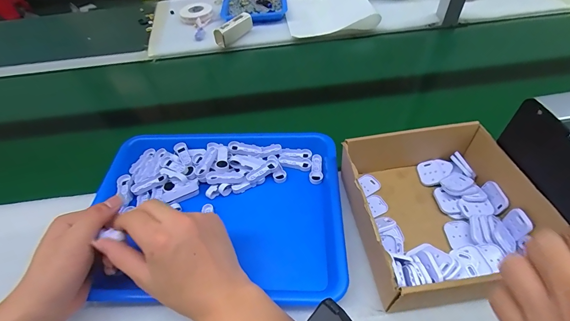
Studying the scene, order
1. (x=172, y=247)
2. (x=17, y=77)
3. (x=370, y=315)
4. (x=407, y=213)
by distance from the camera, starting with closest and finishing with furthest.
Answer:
(x=172, y=247) → (x=370, y=315) → (x=407, y=213) → (x=17, y=77)

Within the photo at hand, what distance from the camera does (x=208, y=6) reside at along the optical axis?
0.799 m

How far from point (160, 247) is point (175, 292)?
0.044m

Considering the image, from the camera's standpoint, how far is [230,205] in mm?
419

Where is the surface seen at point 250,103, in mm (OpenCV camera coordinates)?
(-69, -113, 587)

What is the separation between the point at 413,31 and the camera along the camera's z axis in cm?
73.2

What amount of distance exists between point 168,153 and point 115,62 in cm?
44.9

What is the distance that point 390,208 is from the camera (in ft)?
1.290

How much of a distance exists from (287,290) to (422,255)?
0.503 ft

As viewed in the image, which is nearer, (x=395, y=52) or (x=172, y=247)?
(x=172, y=247)

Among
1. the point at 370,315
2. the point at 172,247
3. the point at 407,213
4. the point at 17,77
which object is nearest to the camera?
the point at 172,247

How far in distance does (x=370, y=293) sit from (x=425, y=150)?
21.1 cm

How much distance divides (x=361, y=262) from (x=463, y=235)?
131 millimetres

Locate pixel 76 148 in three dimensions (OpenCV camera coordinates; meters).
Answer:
(-0.433, -0.024, 0.607)

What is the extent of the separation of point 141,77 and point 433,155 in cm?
72.0

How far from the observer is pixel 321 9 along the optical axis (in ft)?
2.562

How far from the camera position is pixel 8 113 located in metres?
0.824

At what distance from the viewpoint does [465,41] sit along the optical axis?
0.751 meters

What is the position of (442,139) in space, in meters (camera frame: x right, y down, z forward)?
(0.215, -0.029, 0.402)

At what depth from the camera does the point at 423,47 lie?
763mm

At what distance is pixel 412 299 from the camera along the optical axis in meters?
0.314

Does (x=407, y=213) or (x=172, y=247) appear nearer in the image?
(x=172, y=247)

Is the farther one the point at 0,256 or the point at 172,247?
the point at 0,256
